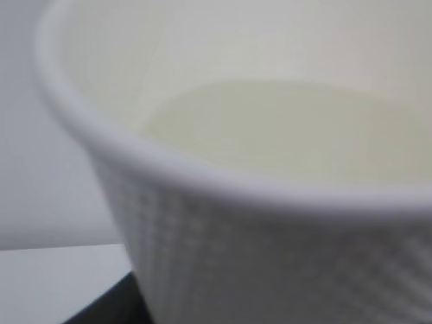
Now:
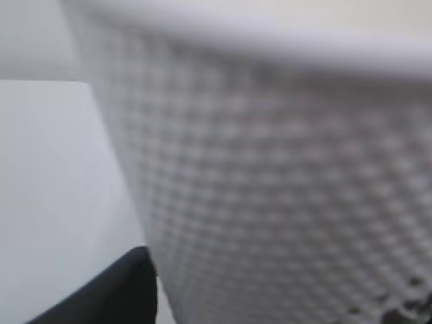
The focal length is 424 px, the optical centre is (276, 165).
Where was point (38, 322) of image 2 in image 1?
on the gripper
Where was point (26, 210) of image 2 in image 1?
out of view
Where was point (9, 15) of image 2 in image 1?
[44, 200]
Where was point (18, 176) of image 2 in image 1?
out of view
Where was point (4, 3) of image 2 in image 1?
[40, 193]
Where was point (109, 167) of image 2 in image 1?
out of view
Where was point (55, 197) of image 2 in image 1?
out of view
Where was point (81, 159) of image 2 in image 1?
out of view
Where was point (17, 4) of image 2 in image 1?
[50, 193]
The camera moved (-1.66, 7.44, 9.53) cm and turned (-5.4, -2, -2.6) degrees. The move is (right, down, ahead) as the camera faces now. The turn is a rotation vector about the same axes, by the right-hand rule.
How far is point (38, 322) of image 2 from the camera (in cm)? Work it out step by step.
Match in image 1: it moves with the camera, so can't triangulate
Estimated depth ~ 8.1 cm
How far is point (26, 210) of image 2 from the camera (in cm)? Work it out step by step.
Match in image 1: out of view, so can't triangulate
Estimated depth ~ 16.7 cm
